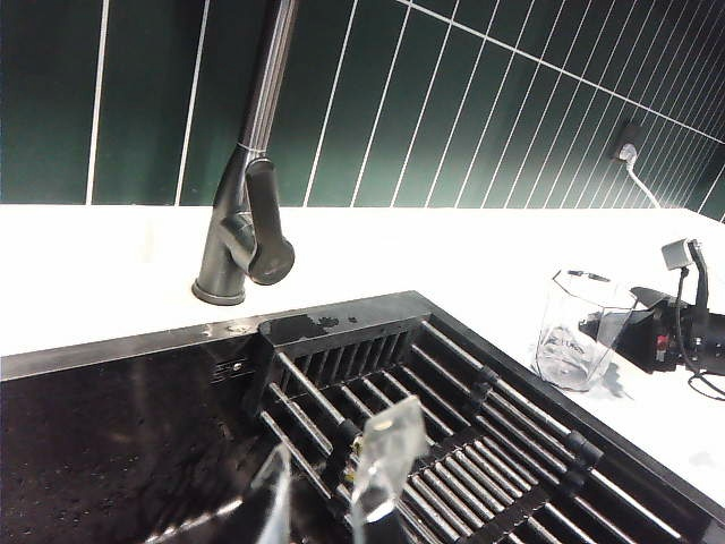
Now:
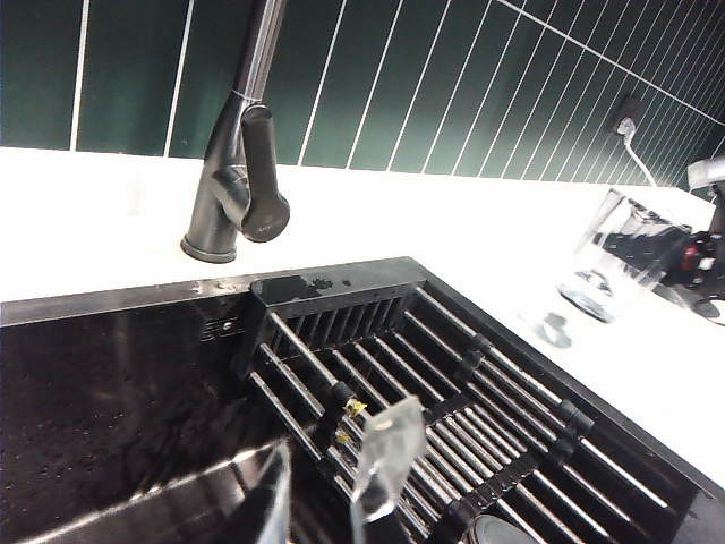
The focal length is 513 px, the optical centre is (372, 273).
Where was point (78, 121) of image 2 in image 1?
[93, 177]
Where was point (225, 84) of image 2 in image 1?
[232, 137]
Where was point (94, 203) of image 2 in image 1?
[109, 252]
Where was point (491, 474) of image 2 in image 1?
[502, 508]
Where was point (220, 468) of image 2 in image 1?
[233, 508]
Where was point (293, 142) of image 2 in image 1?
[298, 186]
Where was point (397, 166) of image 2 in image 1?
[400, 201]
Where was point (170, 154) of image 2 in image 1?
[181, 203]
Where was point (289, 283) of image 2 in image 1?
[296, 323]
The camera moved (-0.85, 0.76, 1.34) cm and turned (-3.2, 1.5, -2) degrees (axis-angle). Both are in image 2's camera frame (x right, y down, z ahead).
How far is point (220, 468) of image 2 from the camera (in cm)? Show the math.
Match in image 1: (233, 508)
Lens distortion: small
With the camera's turn undone = (233, 508) rotated by (3.2, -1.5, 2) degrees = (214, 471)
Disparity in x = 214 - 220 = -6 px, too small to triangulate
Depth: about 50.3 cm
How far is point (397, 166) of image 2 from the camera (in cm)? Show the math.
Match in image 1: (400, 201)
Lens distortion: small
With the camera's turn undone = (400, 201) rotated by (3.2, -1.5, 2) degrees = (390, 172)
Disparity in x = 390 - 397 = -7 px, too small to triangulate
Depth: about 69.4 cm
